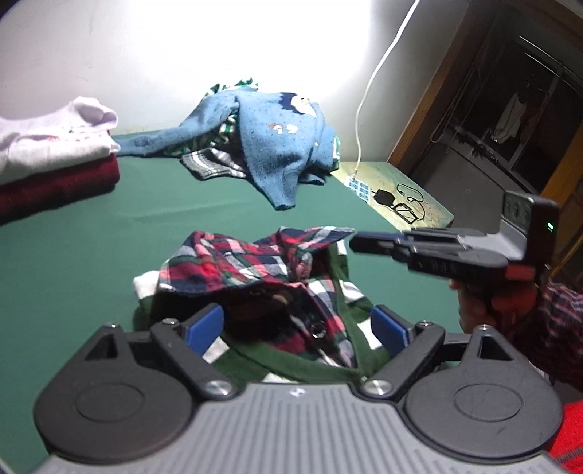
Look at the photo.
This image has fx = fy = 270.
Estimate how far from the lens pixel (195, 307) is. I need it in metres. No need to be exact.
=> 0.18 m.
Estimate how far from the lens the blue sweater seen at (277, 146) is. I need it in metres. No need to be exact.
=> 0.45 m.
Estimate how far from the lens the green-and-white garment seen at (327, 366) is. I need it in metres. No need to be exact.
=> 0.18 m.
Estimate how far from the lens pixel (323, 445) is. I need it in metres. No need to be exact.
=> 0.04 m.
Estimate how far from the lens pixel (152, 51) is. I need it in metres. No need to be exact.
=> 0.36 m.
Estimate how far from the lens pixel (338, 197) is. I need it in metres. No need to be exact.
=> 0.54 m.
